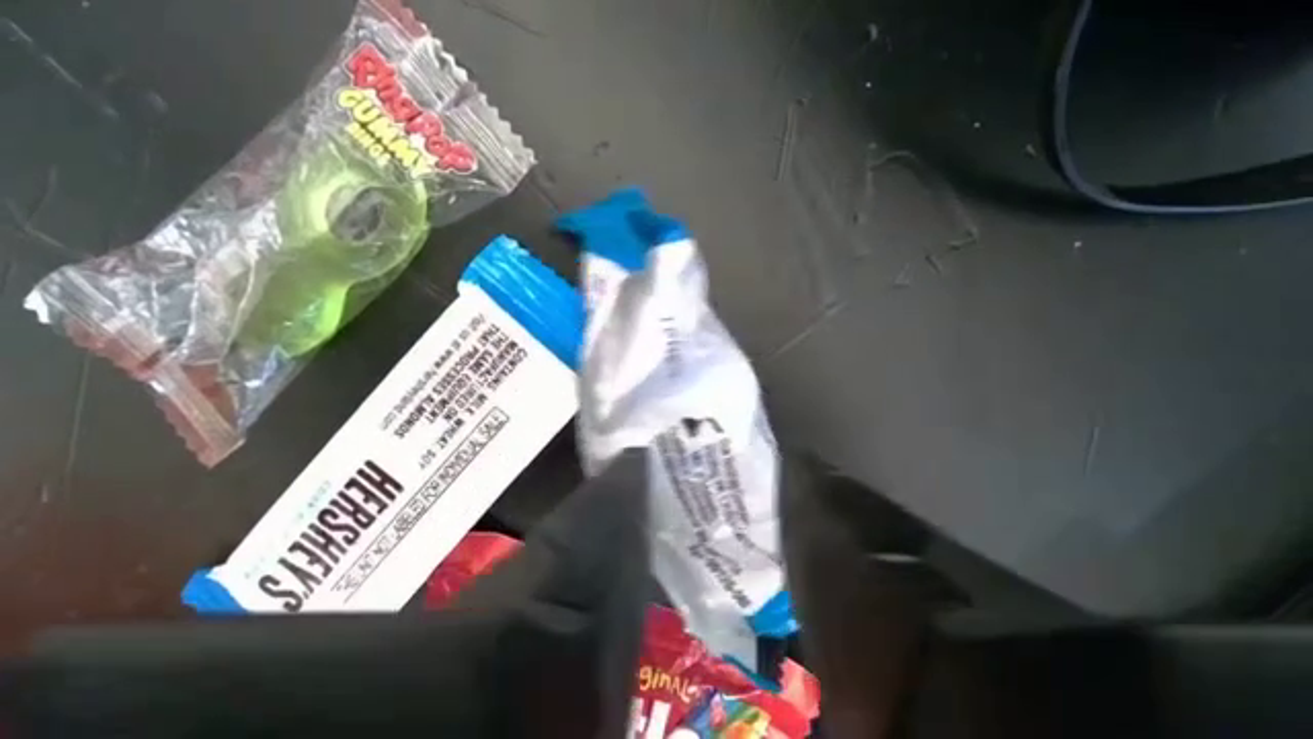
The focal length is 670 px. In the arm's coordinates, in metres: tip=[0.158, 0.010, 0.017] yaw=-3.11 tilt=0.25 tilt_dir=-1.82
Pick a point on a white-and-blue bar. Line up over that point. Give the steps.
White-and-blue bar: pixel (678, 440)
Going straight down, the gripper lands at: (718, 479)
Error right in the picture ≈ -0.007 m
Error up in the picture ≈ 0.006 m
Picture right, in the arm's axes = (cos(yaw), sin(yaw)) = (cos(-3.11), sin(-3.11)) = (-1.000, -0.032)
Picture up, in the arm's axes = (-sin(yaw), cos(yaw)) = (0.032, -1.000)
Move = error right × picture right + error up × picture up = -0.007 × (-1.000, -0.032) + 0.006 × (0.032, -1.000) = (0.007, -0.006) m
Goal = tip + move = (0.158, 0.010) + (0.007, -0.006) = (0.165, 0.004) m
Distance to move = √(0.007² + (-0.006)²) = 0.009 m
Lined up to begin with (within 0.02 m)? 0.009 < 0.02, so yes
